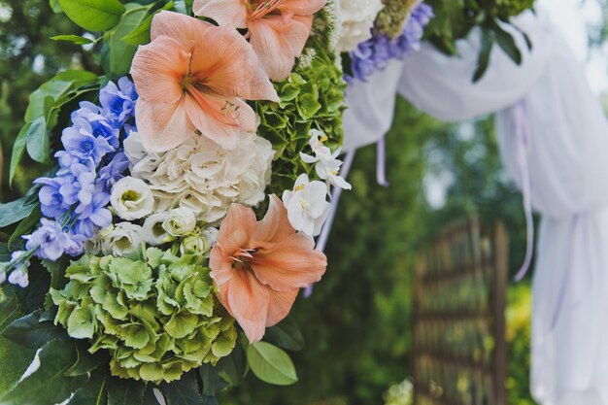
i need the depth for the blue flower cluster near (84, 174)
Approx. 1023 mm.
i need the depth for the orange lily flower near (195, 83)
Approx. 1060 mm.
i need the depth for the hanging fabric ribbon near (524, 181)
Approx. 1915 mm.
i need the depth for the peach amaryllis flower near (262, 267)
Approx. 1075 mm.
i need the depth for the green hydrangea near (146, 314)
Approx. 1003 mm.
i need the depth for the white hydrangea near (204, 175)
Approx. 1057 mm.
